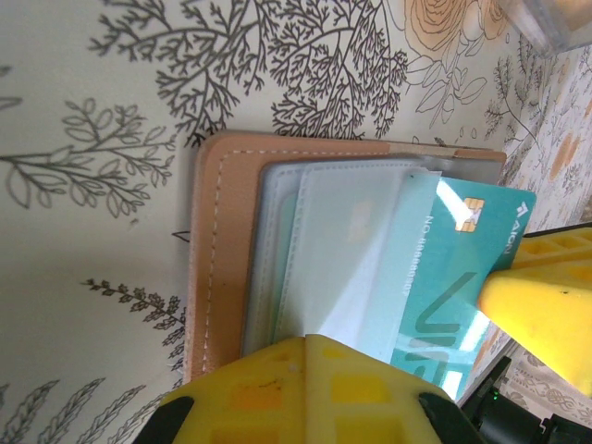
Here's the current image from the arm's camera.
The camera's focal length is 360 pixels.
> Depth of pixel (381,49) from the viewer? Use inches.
Maybe 3.5 in.
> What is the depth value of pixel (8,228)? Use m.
0.049 m, roughly.
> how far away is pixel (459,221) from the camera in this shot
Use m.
I'd say 0.116 m.
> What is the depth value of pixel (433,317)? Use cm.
Close to 13.0 cm.
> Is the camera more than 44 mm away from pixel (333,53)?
Yes.
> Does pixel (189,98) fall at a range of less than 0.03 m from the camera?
No.
